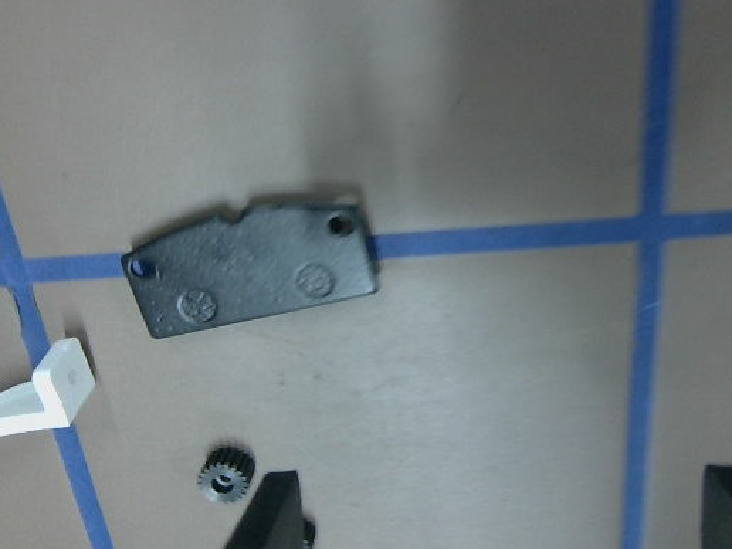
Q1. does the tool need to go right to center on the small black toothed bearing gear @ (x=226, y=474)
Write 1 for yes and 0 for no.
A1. 0

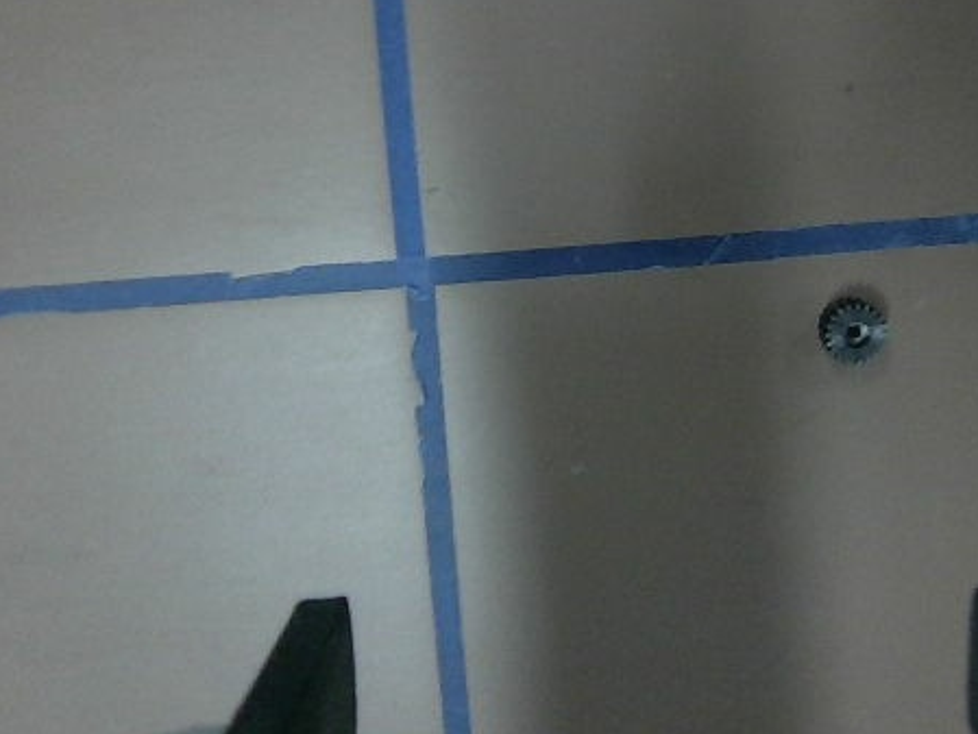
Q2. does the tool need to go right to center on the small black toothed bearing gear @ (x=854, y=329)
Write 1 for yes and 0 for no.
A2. 1

